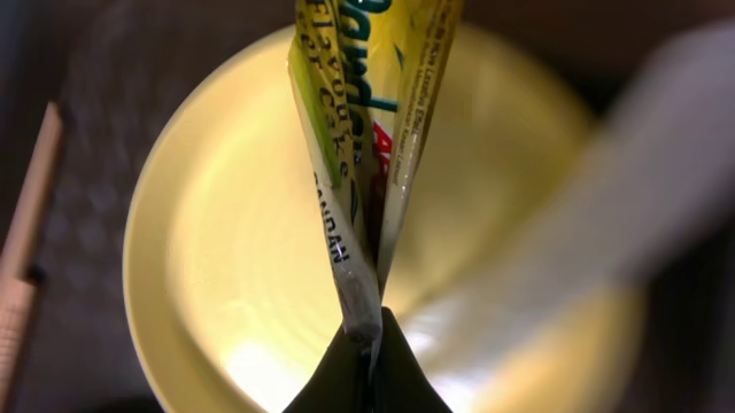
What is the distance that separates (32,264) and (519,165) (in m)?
0.202

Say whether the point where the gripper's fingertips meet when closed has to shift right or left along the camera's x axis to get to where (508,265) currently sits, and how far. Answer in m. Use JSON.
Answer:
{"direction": "right", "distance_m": 0.057}

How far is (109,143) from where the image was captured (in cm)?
15.3

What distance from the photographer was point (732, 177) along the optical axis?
0.477ft

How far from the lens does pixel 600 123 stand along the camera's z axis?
0.147 meters

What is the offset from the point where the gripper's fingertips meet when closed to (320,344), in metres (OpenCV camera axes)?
(-0.017, 0.020, 0.050)

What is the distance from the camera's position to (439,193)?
0.485 ft

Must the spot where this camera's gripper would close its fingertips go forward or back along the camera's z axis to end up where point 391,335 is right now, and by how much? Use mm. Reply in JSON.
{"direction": "back", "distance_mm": 18}

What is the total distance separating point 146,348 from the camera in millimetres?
134

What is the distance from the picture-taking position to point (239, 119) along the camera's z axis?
140mm

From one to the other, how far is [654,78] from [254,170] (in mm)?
163

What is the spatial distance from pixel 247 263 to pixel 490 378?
10.4 cm

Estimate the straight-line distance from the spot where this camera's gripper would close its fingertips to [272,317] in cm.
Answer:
6.3

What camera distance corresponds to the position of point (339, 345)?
72 mm

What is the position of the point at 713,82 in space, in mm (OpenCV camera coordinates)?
(140, -49, 148)

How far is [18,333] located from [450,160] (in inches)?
7.47

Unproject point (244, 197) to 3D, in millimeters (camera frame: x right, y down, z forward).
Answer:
(-47, -3, 145)

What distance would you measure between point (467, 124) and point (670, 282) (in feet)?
0.337

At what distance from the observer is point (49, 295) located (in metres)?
0.153

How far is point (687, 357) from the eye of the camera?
0.145m

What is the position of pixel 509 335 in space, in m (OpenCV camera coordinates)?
(0.057, 0.051, 0.144)

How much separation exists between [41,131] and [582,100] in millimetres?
220
